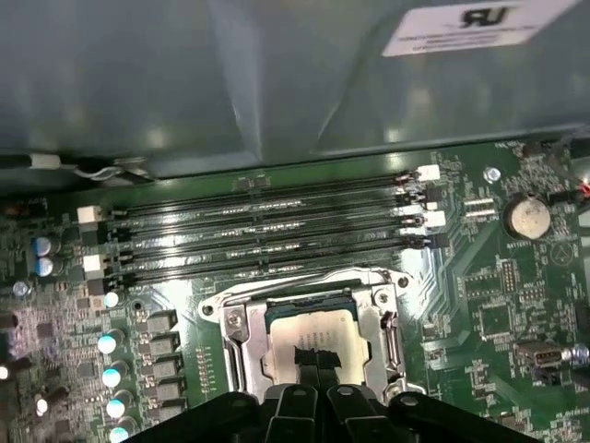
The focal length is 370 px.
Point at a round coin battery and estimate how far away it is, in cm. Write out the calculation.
Pixel: (527, 217)
Opposite edges: (503, 213), (551, 220)
Apparent size = √((551 - 503)² + (220 - 213)²) = 49 px
Physical size ≈ 2.3 cm
Distance from the camera = focal length · physical size / apparent size = 370 · 2.3 / 49 = 17.4 cm
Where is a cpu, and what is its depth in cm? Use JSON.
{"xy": [309, 339], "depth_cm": 16.8}
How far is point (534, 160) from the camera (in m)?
0.18
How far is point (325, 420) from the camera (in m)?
0.11
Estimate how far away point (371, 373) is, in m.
0.17
